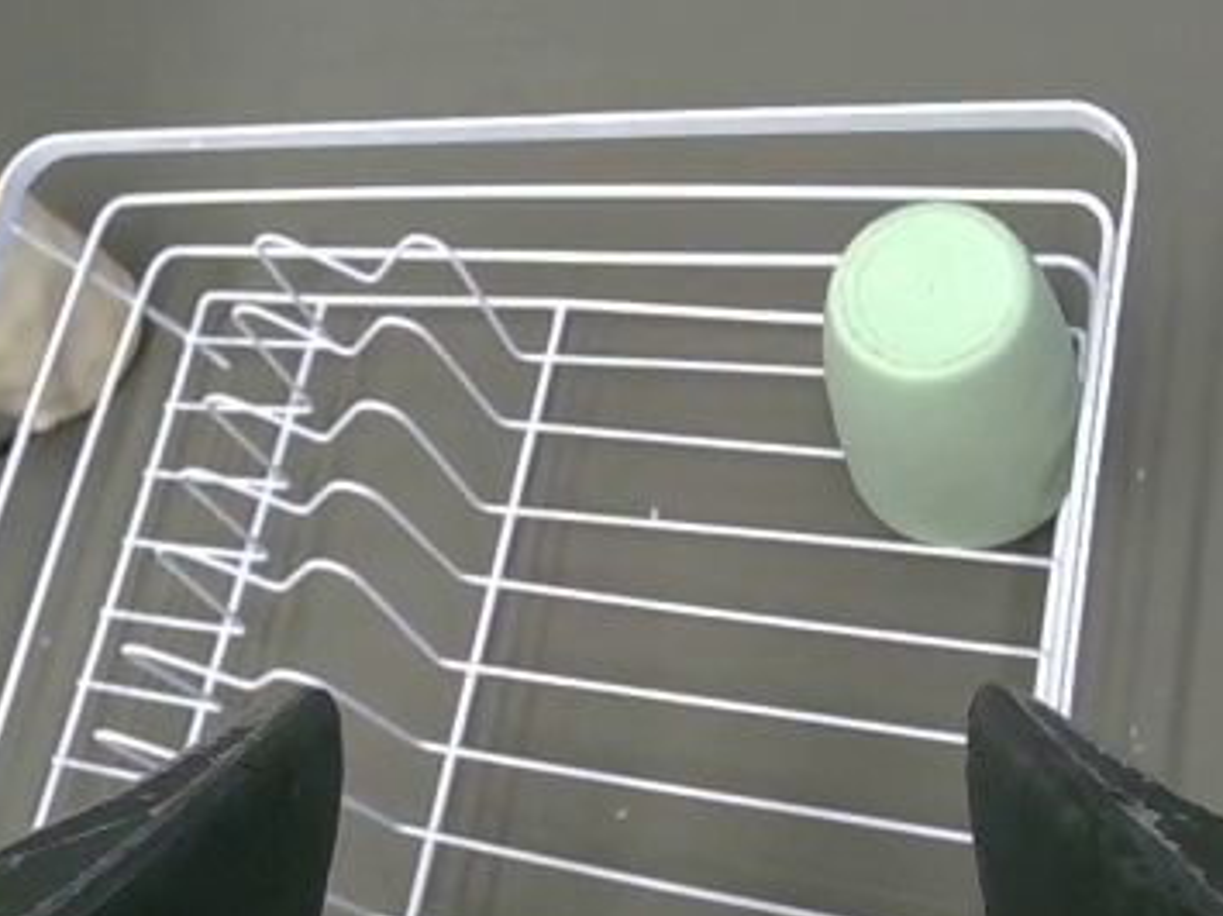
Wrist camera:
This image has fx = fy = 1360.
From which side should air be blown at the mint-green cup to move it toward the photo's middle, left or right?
Right
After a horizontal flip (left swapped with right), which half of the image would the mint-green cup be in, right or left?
Left
